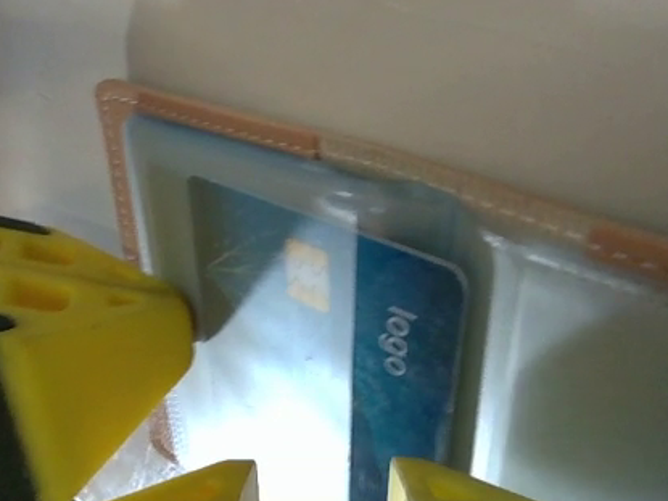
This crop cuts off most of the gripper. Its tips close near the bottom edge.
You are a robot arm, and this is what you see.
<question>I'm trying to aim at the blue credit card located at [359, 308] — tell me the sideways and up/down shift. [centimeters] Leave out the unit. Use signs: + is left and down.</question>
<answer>[-1, -2]</answer>
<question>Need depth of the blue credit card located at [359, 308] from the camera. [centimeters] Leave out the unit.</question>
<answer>10</answer>
